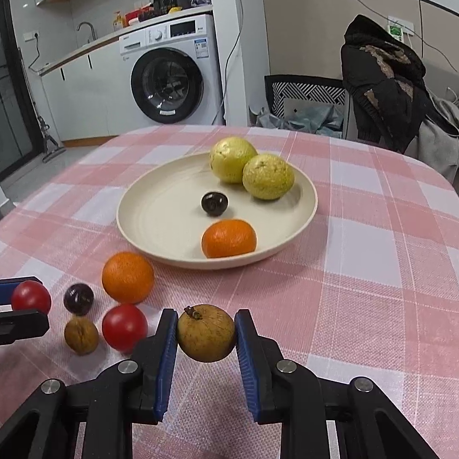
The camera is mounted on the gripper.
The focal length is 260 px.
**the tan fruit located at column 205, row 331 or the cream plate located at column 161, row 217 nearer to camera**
the tan fruit

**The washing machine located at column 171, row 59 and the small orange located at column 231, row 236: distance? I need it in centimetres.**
~141.3 cm

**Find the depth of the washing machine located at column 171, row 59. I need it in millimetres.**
~1103 mm

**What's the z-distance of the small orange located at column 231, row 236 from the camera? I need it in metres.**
~0.182 m

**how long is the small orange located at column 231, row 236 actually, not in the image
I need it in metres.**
~0.040 m

